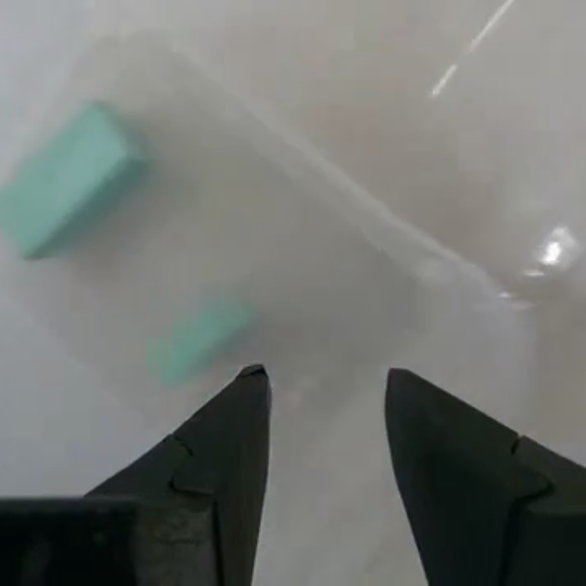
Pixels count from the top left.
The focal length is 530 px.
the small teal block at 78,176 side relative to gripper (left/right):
left
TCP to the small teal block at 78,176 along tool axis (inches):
4.2
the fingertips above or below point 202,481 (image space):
above
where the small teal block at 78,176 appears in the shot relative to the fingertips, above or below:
above
